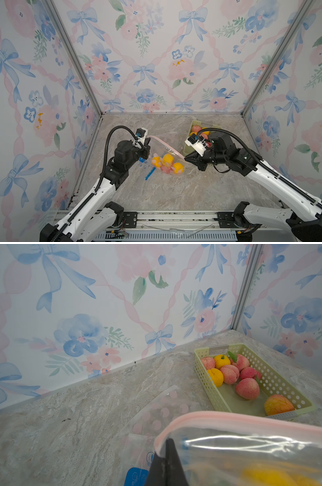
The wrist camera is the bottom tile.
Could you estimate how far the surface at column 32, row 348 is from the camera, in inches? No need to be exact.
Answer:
17 in, roughly.
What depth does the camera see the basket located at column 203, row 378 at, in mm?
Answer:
Its depth is about 444 mm.
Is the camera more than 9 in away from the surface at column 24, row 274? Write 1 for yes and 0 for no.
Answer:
1
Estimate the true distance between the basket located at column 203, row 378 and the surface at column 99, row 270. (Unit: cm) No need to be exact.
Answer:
Estimated: 44 cm.
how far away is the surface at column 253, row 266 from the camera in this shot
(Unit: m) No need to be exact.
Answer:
Roughly 0.64 m from the viewpoint.
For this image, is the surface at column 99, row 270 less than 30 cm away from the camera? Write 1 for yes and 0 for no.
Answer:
0
